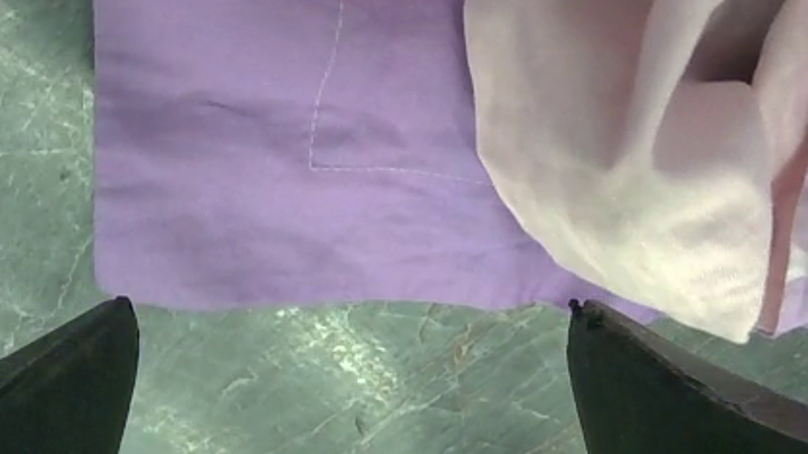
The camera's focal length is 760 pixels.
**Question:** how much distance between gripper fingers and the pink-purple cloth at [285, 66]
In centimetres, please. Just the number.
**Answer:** 6.0

